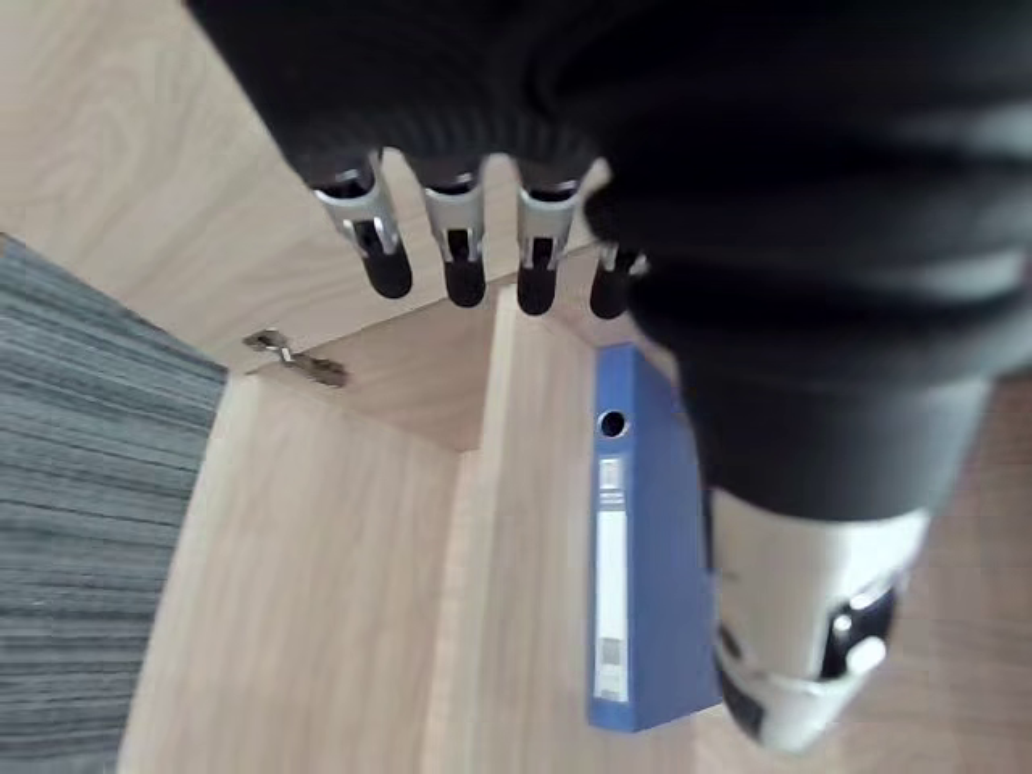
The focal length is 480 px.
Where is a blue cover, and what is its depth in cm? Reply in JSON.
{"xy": [653, 678], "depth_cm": 33.5}
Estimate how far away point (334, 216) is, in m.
0.119
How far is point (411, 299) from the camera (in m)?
0.334
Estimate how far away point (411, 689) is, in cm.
62.7
